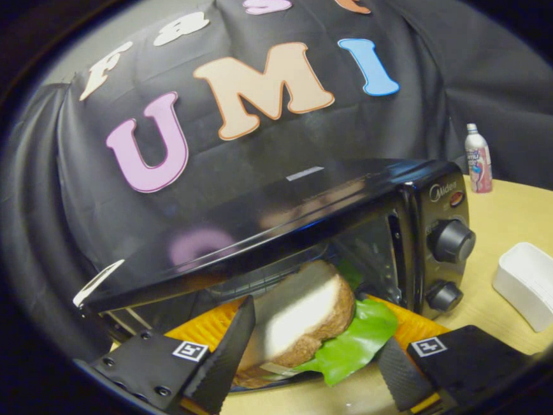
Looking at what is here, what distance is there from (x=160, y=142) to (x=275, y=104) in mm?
358

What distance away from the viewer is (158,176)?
554 mm

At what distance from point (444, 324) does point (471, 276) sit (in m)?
0.09

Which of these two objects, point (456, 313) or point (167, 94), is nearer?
point (456, 313)

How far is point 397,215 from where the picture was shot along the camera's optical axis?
10.1 centimetres

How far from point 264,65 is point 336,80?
23.5 cm

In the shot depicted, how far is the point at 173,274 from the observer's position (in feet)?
0.33

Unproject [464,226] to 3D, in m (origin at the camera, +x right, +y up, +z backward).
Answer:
(0.117, -0.013, -0.092)

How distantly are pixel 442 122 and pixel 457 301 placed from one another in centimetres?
90.7

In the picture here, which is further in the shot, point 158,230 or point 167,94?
point 158,230

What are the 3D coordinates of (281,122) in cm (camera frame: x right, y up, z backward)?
(0.6, 28.0, -55.8)

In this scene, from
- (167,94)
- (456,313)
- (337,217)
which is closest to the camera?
(337,217)

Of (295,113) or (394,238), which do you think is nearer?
(394,238)

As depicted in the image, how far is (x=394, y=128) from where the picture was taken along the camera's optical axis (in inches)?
23.67

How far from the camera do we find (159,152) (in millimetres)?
534

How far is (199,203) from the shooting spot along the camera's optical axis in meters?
0.59

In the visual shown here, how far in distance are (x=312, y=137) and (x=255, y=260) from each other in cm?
56.6

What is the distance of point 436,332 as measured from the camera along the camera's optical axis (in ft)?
0.20

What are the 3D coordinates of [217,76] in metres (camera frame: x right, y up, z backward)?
(-0.192, 0.438, -0.483)

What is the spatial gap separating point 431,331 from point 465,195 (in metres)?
0.10

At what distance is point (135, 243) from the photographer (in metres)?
0.60

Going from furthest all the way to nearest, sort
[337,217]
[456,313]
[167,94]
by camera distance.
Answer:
[167,94], [456,313], [337,217]

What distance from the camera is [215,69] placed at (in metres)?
0.47
